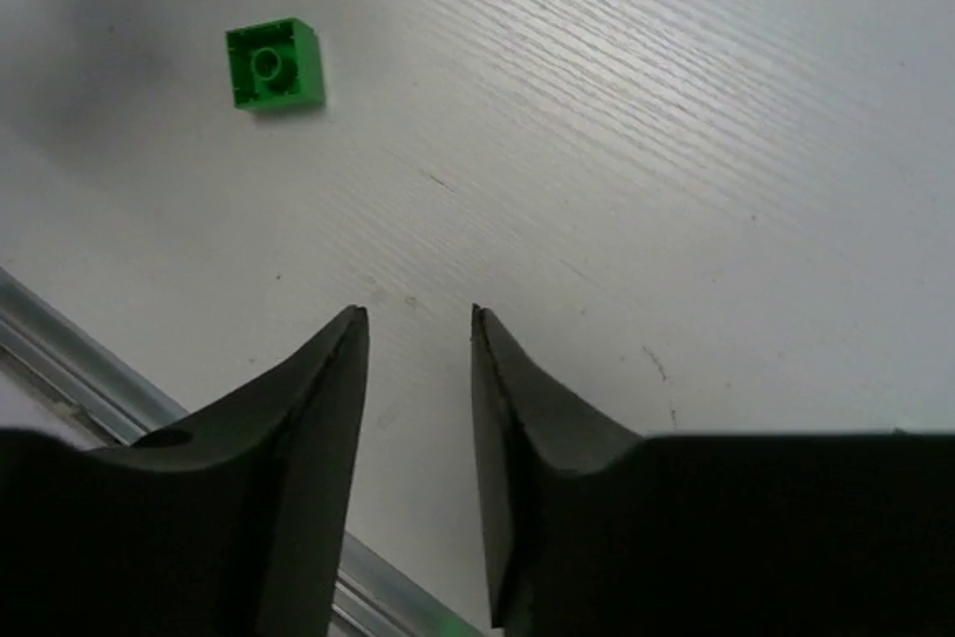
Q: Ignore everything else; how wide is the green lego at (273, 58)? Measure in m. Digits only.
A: 0.037
